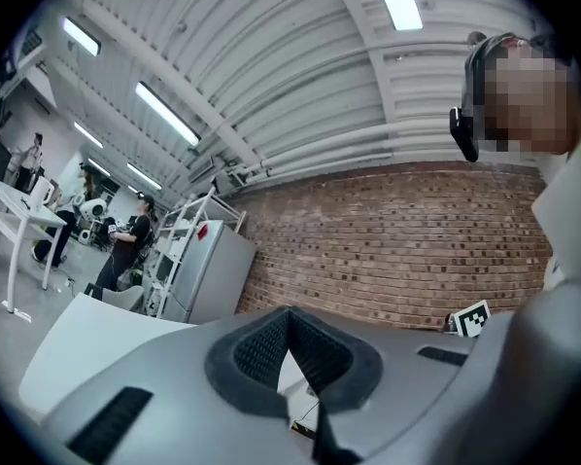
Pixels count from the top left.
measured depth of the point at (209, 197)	5.4 feet
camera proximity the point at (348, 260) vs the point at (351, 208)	the point at (348, 260)
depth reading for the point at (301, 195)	6.0 feet
